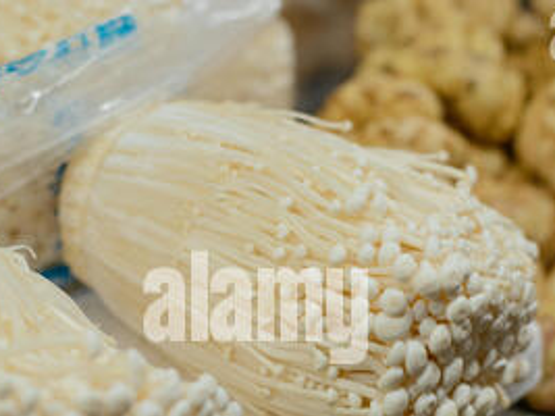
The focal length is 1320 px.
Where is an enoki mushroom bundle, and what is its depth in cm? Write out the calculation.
Pixel: (323, 227)
Opposite edges: (77, 157), (526, 369)
Size in the image = sqrt((526 - 77)^2 + (369 - 157)^2) = 497 px
Physical size: about 14.0 cm
Distance = focal length * physical size / size in the image = 1320 * 14.0 / 497 = 37.2 cm
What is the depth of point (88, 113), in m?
0.413
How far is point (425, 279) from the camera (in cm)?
34.3
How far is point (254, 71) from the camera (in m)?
0.473
